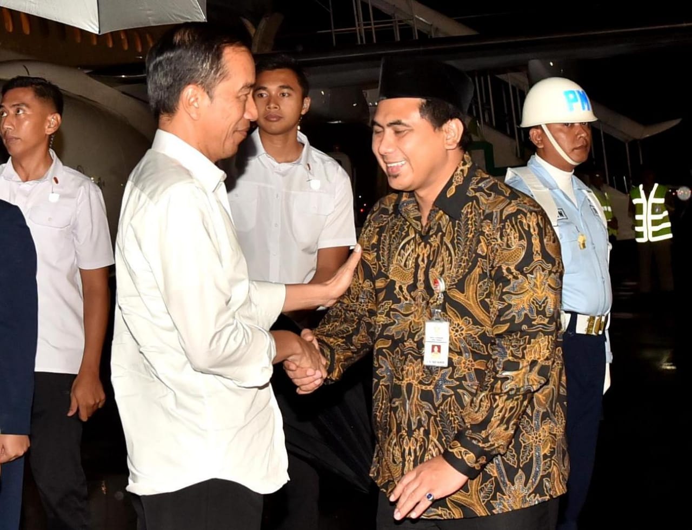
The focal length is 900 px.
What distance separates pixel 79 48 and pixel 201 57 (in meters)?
6.14

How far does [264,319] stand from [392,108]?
57 cm

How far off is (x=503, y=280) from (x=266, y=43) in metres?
10.2

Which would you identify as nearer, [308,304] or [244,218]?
[308,304]

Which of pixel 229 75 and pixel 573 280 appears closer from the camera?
pixel 229 75

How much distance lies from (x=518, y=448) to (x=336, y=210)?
1.85 m

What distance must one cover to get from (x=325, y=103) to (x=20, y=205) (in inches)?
308

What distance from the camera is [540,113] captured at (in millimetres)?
3709

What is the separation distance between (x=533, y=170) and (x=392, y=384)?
5.91ft

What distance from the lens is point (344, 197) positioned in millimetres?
3691

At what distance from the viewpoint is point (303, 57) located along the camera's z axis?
10.3 metres

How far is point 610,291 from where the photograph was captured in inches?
143

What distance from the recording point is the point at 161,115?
206 cm

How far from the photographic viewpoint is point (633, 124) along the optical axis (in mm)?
19266

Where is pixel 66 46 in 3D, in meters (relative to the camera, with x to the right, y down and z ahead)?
(-2.32, -1.82, 7.52)

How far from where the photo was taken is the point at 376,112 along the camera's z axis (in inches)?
85.0

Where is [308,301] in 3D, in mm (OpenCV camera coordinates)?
(-94, 91, 2254)

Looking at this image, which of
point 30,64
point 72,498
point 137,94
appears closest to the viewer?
point 72,498

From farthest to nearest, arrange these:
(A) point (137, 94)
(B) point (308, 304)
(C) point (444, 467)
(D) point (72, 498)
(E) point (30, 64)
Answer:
(A) point (137, 94) > (E) point (30, 64) > (D) point (72, 498) > (B) point (308, 304) > (C) point (444, 467)

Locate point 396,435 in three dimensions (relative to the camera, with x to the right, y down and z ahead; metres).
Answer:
(0.12, 0.39, 2.09)

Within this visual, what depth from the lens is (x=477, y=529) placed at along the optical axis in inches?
79.1

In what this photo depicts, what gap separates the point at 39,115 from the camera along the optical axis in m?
3.48
